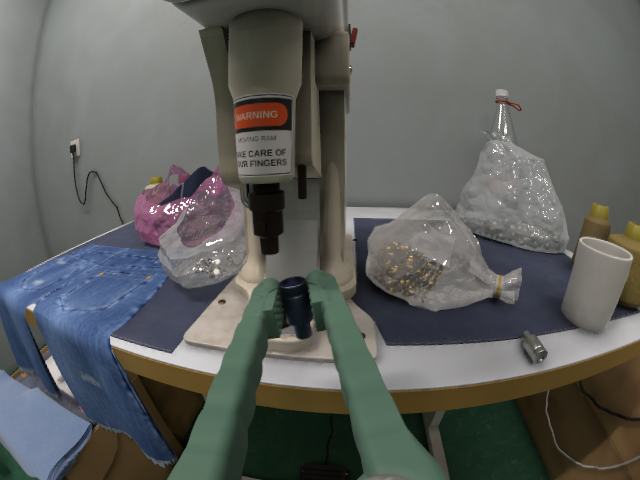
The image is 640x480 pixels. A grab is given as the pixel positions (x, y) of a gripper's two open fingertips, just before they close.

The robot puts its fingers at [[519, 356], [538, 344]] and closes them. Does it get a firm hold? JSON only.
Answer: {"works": true}

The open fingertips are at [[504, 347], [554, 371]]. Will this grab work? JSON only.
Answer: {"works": false, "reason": "slips"}

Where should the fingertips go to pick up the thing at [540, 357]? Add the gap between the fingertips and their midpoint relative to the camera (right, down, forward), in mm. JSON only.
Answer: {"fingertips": [[513, 330], [544, 371]], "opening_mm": 67, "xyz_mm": [203, 107, 197]}

